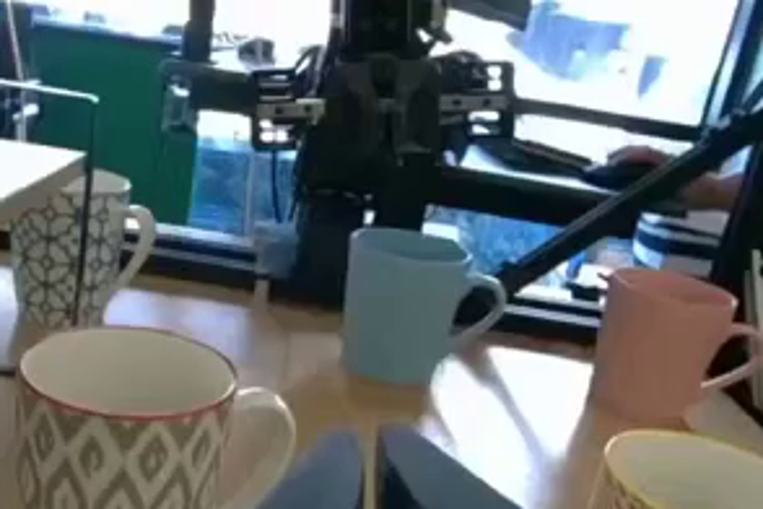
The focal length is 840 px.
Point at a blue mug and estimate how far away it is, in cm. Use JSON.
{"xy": [411, 279], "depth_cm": 58.4}
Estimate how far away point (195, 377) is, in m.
0.35
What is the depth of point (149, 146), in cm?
319.9
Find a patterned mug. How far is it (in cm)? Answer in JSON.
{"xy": [699, 494], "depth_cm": 32.3}
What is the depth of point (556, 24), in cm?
344.6
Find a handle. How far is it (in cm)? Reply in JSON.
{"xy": [738, 375], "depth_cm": 62.9}
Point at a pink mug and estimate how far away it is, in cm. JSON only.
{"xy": [670, 315], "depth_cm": 59.3}
